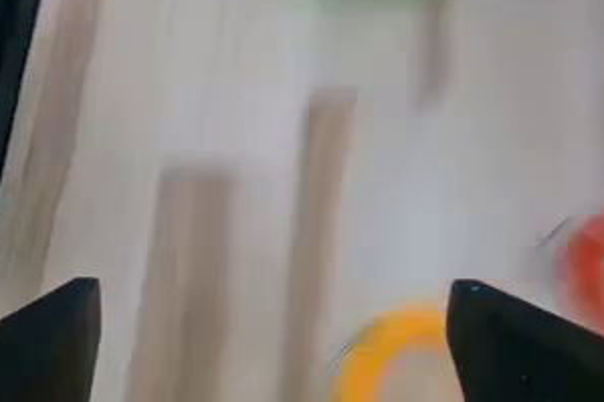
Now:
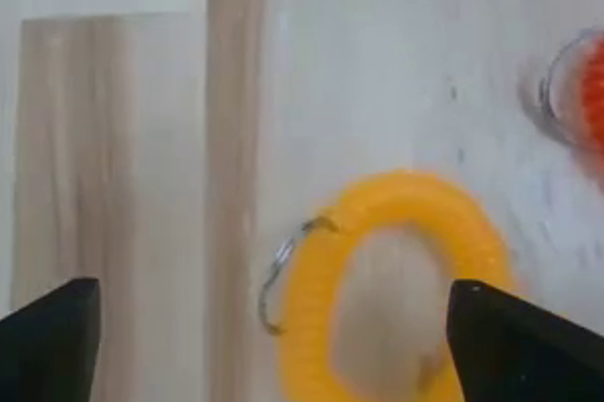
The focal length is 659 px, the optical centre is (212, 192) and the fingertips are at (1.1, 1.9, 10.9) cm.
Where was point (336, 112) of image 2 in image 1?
[387, 256]
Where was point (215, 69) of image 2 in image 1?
[300, 216]
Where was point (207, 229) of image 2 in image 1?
[283, 338]
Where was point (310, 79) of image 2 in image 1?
[370, 230]
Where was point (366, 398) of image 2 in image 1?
out of view
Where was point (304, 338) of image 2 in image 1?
out of view
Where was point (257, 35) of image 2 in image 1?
[333, 192]
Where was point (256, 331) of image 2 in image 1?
out of view
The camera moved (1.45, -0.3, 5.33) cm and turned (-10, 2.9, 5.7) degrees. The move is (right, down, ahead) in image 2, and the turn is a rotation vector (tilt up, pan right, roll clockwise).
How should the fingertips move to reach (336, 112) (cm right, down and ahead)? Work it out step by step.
Same point in image 1: (387, 256)
Lens distortion: small
Corrected for the turn = (387, 256) rotated by (10, -2.9, -5.7) degrees = (352, 125)
Parallax in x = 352 - 336 = 16 px
Pixels from centre = 352 - 212 = 140 px
Depth = (focal length * move right - pixels from centre * move ahead) / parallax = (659 * 1.45 - 140 * 5.33) / 16 = (955.55 - 746.2) / 16 = 209.35 / 16 = 13.1 cm
Right of the camera = (x - centre x) * depth / focal length = (336 - 212) * 13.1 / 659 = 2.5 cm
Down from the camera = (y - centre y) * depth / focal length = (112 - 192) * 13.1 / 659 = -1.6 cm
Offset = (right, down, depth) - fingertips = (2.5, -1.6, 13.1) - (1.1, 1.9, 10.9) = (1.4, -3.5, 2.2) cm
Would closing now pinch that exact spot? no
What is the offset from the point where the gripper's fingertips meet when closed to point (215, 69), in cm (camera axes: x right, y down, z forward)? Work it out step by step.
Same point in image 1: (300, 216)
Lens distortion: small
Corrected for the turn = (300, 216) rotated by (10, -2.9, -5.7) degrees = (263, 93)
Parallax in x = 263 - 215 = 48 px
Pixels from centre = 263 - 212 = 51 px
Depth = (focal length * move right - pixels from centre * move ahead) / parallax = (659 * 1.45 - 51 * 5.33) / 48 = (955.55 - 271.83) / 48 = 683.72 / 48 = 14.2 cm
Right of the camera = (x - centre x) * depth / focal length = (215 - 212) * 14.2 / 659 = 0.1 cm
Down from the camera = (y - centre y) * depth / focal length = (69 - 192) * 14.2 / 659 = -2.7 cm
Offset = (right, down, depth) - fingertips = (0.1, -2.7, 14.2) - (1.1, 1.9, 10.9) = (-1.0, -4.6, 3.3) cm
Would closing now pinch that exact spot? no
